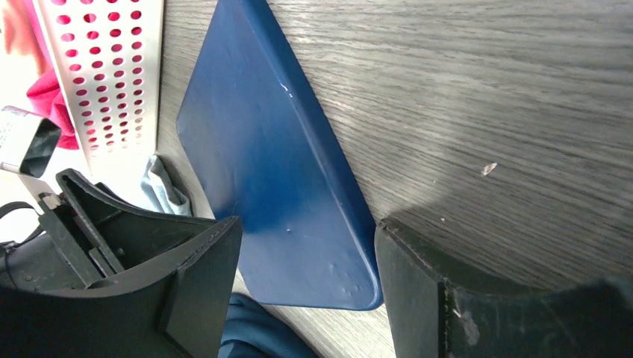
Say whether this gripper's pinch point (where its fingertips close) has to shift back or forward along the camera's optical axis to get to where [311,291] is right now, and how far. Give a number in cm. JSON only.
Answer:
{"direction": "forward", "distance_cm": 5.6}

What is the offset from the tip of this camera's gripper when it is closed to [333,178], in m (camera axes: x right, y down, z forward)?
(0.013, -0.020, 0.003)

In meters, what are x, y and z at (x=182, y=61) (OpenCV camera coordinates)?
(-0.107, -0.100, 0.265)

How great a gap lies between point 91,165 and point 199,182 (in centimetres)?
15.3

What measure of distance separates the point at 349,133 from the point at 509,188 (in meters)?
0.068

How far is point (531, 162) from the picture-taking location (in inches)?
3.67

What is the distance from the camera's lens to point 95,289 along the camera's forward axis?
6.8cm

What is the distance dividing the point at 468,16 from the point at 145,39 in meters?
0.262

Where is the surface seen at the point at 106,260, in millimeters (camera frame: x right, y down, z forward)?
(-129, 48, 200)

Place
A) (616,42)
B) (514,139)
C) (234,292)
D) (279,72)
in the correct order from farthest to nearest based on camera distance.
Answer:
(234,292), (279,72), (514,139), (616,42)

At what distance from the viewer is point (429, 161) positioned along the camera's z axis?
0.391 feet

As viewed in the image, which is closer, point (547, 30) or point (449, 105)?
point (547, 30)

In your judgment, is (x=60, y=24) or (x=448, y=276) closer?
(x=448, y=276)

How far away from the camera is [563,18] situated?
77mm

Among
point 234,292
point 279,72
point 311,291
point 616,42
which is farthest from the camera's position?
point 234,292

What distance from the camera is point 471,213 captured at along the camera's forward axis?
0.371ft

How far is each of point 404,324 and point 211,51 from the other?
0.612 ft

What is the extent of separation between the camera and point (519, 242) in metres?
0.104

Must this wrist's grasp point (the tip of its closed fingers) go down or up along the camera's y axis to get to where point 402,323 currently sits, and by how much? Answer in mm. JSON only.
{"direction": "down", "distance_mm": 28}

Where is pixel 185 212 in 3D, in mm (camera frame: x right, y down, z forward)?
(-151, 36, 382)

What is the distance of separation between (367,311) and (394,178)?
77mm

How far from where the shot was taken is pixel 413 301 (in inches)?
3.70

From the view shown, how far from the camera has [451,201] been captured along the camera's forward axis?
11.8 centimetres

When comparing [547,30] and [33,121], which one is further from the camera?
[33,121]

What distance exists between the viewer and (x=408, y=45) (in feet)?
0.362

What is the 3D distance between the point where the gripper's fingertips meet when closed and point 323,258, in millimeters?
41

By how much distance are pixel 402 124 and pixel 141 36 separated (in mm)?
242
